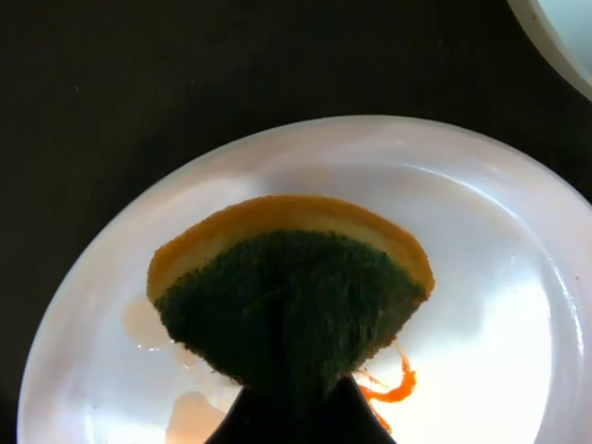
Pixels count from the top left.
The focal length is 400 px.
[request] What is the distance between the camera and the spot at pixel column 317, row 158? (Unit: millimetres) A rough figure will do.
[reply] 114 mm
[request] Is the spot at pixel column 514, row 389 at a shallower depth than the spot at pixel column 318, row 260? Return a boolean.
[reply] false
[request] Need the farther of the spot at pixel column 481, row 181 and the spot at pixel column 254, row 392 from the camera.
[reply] the spot at pixel column 481, row 181
